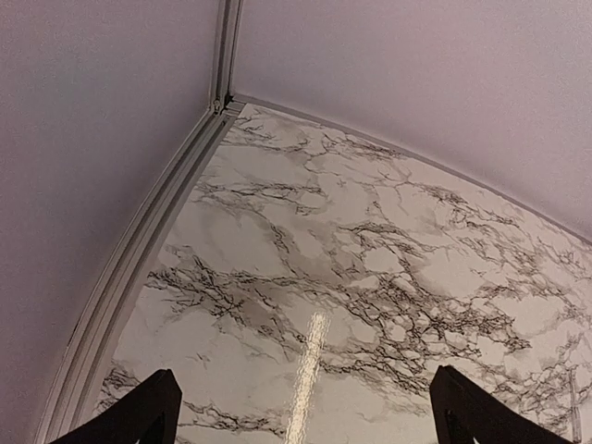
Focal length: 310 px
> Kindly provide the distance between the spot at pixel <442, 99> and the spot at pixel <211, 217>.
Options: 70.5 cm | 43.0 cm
43.0 cm
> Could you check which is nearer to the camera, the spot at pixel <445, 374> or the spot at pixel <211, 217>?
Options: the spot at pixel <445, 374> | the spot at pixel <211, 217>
the spot at pixel <445, 374>
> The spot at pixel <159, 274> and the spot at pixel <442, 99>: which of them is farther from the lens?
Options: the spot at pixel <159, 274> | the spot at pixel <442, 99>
the spot at pixel <442, 99>
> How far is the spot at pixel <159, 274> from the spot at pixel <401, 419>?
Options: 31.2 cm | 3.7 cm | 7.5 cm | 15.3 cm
31.2 cm
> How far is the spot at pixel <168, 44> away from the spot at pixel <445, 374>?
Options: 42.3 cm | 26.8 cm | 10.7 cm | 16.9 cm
42.3 cm
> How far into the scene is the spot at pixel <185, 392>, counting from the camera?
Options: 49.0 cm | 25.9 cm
25.9 cm
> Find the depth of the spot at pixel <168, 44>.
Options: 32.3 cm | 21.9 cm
32.3 cm
